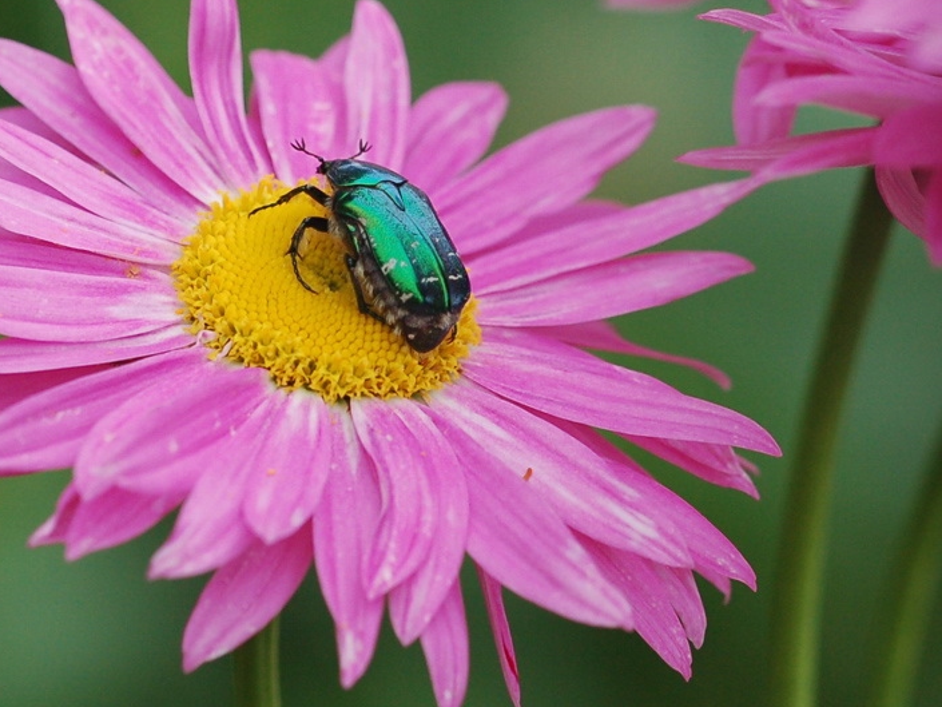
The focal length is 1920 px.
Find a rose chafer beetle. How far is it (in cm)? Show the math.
Position in the image: (388, 247)
Edge pixels: (299, 140), (452, 338)
Apparent span = √((452 - 299)² + (338 - 140)²) = 250 px
Actual span ≈ 2.0 cm
Depth = focal length · actual span / apparent span = 1920 · 2.0 / 250 = 15.4 cm
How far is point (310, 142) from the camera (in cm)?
17.1
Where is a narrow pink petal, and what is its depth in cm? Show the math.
Position in the image: (604, 394)
Edge pixels: (471, 354), (778, 445)
Apparent span = √((778 - 471)² + (445 - 354)²) = 320 px
Actual span ≈ 2.5 cm
Depth = focal length · actual span / apparent span = 1920 · 2.5 / 320 = 15.0 cm
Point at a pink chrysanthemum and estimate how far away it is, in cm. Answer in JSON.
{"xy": [285, 362], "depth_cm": 14.9}
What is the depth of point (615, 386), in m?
0.147
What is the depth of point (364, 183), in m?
0.156
